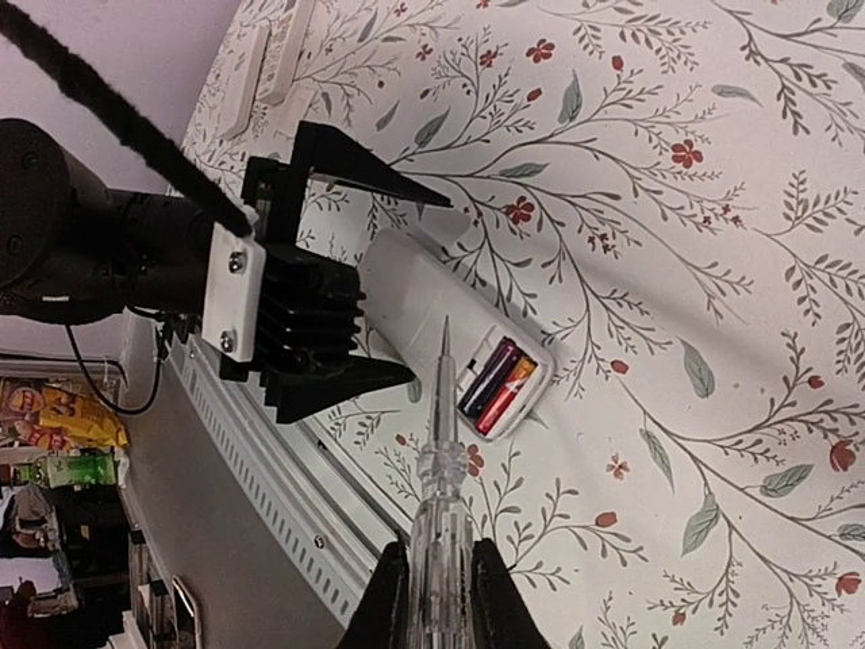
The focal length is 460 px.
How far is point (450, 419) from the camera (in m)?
0.116
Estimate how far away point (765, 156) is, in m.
0.151
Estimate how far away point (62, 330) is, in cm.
60.6
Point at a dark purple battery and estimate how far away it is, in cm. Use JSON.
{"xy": [506, 357], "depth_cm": 21.2}
